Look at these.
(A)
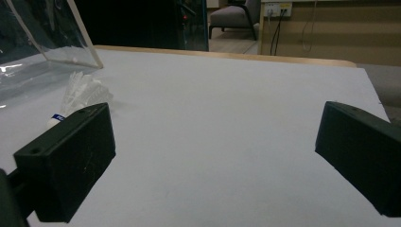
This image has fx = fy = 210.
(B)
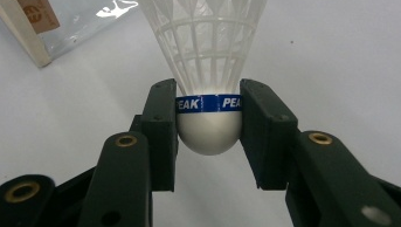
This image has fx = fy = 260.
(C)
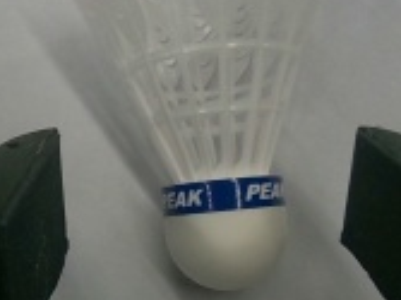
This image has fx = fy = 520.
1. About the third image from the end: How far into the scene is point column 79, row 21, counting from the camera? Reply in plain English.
Approximately 398mm.
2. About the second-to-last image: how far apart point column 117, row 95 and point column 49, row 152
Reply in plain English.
Somewhere around 61mm.
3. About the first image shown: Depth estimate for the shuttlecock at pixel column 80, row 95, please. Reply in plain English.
The camera is 249mm from the shuttlecock at pixel column 80, row 95.
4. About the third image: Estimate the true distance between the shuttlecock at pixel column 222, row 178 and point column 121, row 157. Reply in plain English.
About 38mm.
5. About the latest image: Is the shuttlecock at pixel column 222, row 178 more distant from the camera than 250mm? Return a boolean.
False
